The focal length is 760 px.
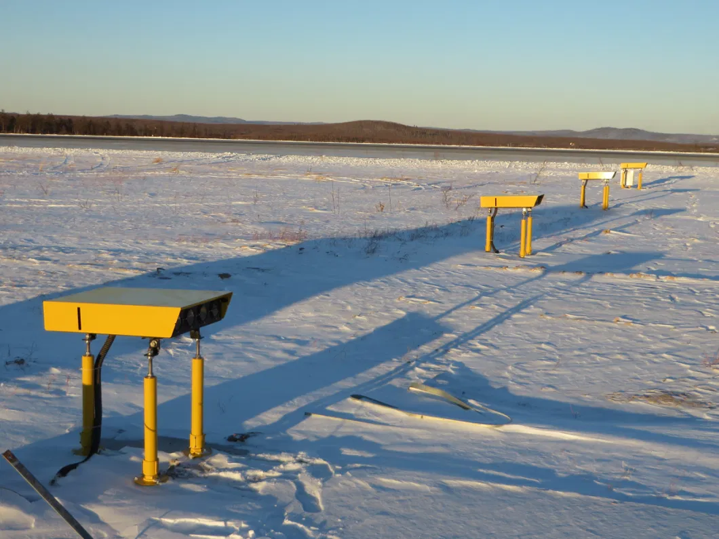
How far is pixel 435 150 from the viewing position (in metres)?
48.7

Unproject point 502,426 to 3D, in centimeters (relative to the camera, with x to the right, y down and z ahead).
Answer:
(103, 113, 545)

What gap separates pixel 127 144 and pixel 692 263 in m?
38.1

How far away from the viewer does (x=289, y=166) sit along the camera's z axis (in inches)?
1246

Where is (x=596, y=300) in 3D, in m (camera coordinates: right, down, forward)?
(3.06, 0.40, 9.78)

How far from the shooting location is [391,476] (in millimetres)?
4496

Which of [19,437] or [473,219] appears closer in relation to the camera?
[19,437]

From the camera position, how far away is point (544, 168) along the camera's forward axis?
3434 cm

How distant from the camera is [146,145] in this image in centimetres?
4391

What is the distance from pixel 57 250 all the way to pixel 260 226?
4.38 meters

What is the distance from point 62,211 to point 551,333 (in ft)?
38.6

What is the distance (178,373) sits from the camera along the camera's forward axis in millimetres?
6699

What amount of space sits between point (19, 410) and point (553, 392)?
4283 millimetres

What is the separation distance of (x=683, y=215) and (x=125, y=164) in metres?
20.5

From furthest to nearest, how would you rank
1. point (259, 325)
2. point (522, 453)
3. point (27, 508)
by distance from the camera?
point (259, 325), point (522, 453), point (27, 508)

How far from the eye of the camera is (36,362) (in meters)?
6.71

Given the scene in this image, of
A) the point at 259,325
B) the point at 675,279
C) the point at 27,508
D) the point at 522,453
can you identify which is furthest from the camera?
the point at 675,279

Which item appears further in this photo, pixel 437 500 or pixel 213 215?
pixel 213 215

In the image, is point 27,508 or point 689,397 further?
point 689,397

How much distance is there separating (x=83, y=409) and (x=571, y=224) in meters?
14.2

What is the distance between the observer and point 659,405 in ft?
20.4

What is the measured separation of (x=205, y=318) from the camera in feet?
14.6

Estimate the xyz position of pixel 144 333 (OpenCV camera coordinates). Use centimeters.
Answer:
(-116, 35, 407)
